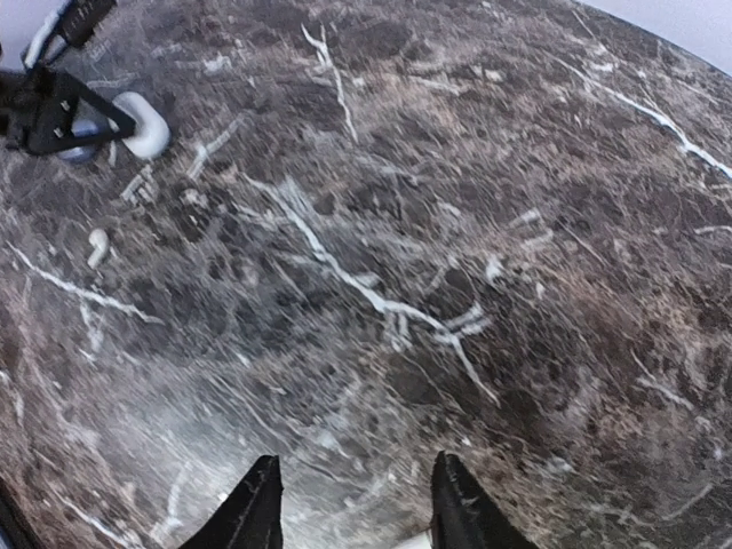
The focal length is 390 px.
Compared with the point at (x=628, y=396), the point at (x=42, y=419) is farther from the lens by 2.4 inches.
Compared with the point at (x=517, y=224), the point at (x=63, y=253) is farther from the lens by 2.6 inches.
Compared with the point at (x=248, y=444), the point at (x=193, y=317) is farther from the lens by 1.3 inches.
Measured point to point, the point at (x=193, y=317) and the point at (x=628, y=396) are 10.9 inches apart.
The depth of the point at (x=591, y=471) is 6.8 inches.
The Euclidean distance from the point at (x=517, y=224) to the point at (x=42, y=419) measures 15.5 inches.
